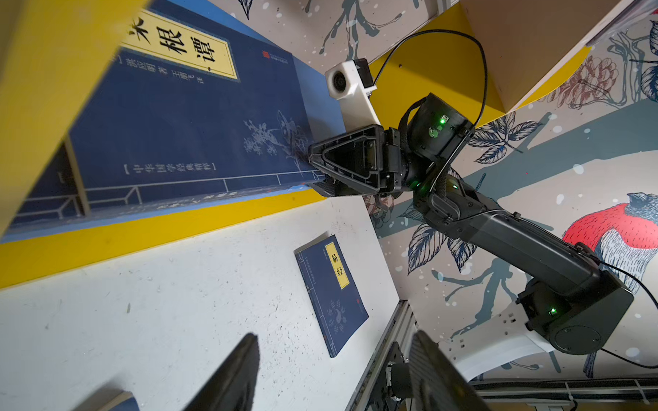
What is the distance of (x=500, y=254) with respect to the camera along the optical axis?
12.95 inches

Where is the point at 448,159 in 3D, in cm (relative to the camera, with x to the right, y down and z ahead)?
(14.9, -5.4, 30.3)

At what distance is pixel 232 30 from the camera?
0.707 feet

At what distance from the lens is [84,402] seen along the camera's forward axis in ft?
0.652

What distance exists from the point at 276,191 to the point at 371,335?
0.484m

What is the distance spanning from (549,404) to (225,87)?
102.8cm

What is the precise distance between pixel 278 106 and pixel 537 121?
711mm

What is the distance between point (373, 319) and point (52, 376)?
1.809 feet

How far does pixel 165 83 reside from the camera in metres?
0.155

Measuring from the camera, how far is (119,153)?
129 mm

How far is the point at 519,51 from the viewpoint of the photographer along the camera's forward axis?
0.265 meters

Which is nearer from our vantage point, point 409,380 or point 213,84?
point 213,84

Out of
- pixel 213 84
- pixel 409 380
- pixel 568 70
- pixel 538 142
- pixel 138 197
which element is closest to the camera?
pixel 138 197

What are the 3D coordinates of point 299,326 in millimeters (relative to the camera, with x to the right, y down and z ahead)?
(-48, 185, 406)

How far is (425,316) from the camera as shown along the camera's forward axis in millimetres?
826

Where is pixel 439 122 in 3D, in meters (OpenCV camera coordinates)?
(0.129, -0.091, 0.282)

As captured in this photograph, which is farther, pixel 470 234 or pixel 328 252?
pixel 328 252

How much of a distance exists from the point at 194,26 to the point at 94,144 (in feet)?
0.381

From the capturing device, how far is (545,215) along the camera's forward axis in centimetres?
63.1

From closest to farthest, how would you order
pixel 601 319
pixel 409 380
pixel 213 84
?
pixel 213 84 → pixel 601 319 → pixel 409 380

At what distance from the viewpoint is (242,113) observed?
19.9cm

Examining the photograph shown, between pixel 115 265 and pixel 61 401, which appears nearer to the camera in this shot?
pixel 61 401

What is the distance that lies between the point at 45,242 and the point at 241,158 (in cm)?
17.1
